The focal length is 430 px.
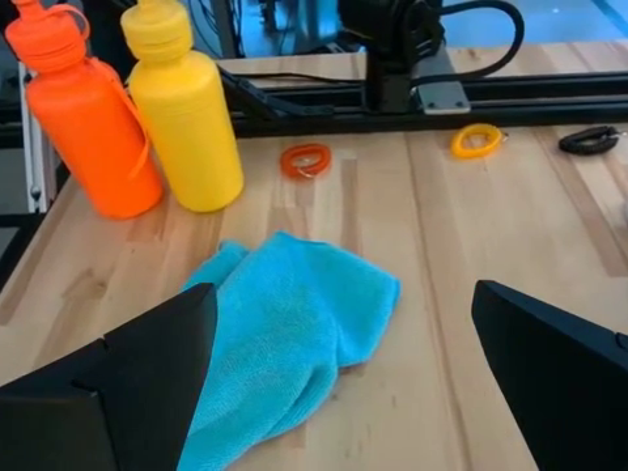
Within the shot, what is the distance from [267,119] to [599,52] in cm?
45.4

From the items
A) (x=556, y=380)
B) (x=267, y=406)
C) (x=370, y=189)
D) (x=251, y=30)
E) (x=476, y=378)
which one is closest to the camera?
(x=556, y=380)

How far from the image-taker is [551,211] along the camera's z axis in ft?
1.272

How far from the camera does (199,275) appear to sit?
334mm

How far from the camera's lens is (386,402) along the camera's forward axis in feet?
0.946

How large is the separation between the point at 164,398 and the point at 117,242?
0.361m

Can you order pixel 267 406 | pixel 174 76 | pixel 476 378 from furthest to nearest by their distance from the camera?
pixel 174 76, pixel 476 378, pixel 267 406

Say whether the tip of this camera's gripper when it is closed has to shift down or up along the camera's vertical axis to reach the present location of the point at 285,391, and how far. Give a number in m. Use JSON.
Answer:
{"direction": "down", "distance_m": 0.079}

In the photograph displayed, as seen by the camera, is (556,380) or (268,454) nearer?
(556,380)

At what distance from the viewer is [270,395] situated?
0.262 m

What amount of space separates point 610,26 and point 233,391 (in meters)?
2.976

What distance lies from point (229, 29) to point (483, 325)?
5.103ft

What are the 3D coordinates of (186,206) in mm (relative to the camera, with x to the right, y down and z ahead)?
(-124, -29, 414)

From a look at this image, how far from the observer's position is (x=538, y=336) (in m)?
0.081

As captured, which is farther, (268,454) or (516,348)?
(268,454)

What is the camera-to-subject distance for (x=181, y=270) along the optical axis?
374mm

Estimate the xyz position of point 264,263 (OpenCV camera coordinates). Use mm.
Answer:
(-37, 21, 327)

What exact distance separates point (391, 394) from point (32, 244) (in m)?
0.359

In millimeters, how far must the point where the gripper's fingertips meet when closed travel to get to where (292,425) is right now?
197

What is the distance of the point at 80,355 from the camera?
0.224 feet

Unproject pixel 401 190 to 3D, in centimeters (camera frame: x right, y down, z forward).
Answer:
(8.5, -4.4, 41.8)

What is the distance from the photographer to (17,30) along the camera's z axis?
0.295 m

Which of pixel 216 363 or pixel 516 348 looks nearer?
pixel 516 348

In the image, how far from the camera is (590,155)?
1.419ft

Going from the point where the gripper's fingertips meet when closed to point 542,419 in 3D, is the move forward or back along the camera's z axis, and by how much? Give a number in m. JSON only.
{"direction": "back", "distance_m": 0.028}

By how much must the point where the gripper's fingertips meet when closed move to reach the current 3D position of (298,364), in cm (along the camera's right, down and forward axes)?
(-2.0, 6.2, 15.5)

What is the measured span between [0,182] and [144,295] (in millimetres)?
1873
